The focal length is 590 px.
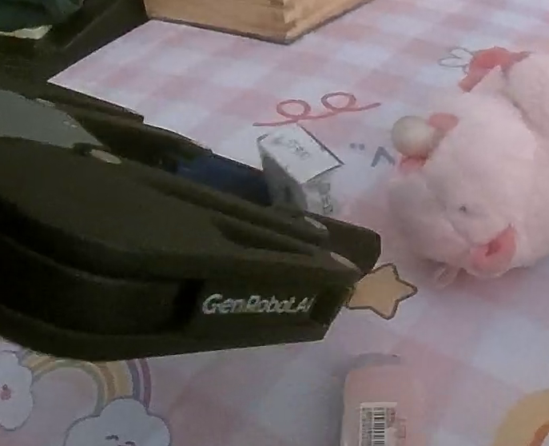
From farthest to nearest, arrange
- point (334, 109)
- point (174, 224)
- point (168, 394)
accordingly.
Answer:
point (334, 109), point (168, 394), point (174, 224)

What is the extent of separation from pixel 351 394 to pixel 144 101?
0.803 feet

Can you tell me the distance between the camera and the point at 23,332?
0.080 metres

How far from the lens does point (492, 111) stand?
182 millimetres

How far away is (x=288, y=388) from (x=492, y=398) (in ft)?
0.219

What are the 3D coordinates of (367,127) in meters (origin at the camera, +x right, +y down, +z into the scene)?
(0.045, -0.048, 0.295)

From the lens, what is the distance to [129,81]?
37.3cm

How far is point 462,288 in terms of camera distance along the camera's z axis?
8.29 inches

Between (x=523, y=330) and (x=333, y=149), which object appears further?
(x=333, y=149)

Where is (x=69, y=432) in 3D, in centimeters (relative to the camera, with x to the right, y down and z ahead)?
(-7.3, 6.9, 19.1)

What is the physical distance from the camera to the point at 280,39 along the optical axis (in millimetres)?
375

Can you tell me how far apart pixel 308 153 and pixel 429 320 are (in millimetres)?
73

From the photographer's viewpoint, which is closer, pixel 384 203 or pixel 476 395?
pixel 476 395

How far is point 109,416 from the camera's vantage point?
19.3 cm

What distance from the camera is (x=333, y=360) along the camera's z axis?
19.6 centimetres

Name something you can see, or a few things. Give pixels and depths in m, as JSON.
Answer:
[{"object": "pink plush pig", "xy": [527, 175], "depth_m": 0.175}]

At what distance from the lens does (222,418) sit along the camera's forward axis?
186 millimetres

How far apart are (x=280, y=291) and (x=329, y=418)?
0.085 meters
